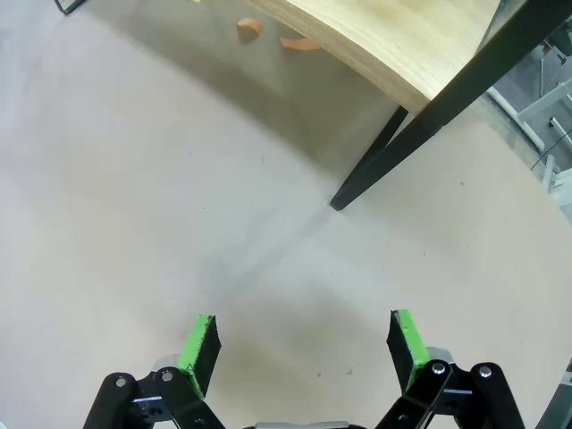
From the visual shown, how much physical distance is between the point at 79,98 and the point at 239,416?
331 mm

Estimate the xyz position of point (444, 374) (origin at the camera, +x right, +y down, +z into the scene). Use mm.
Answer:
(50, 48, 85)

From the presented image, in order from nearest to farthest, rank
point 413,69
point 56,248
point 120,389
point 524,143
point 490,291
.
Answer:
point 120,389 → point 413,69 → point 56,248 → point 490,291 → point 524,143

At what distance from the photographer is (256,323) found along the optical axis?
24.8 cm

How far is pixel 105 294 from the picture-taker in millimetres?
237

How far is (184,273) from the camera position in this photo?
248mm

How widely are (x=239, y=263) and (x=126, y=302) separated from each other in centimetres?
10.1

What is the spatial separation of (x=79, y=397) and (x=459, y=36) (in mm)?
379

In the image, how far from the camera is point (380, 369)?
0.253 m

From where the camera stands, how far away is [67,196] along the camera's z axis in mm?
245

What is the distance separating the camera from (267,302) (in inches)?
9.91

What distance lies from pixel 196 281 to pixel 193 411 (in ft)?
0.583

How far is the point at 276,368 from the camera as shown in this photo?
24.4 cm

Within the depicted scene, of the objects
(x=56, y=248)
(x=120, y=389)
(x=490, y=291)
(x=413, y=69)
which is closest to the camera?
(x=120, y=389)

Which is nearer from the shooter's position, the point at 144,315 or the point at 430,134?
the point at 430,134

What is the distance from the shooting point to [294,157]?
27.3 cm

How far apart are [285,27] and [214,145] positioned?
0.510ft

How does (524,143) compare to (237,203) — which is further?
(524,143)

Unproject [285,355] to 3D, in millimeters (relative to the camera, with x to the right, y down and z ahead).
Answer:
(2, 108, 246)

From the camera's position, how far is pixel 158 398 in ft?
0.272

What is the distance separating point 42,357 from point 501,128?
185.2 centimetres

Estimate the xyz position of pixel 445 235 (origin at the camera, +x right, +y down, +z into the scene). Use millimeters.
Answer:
(153, 13, 278)

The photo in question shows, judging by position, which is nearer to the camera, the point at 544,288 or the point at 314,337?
the point at 314,337
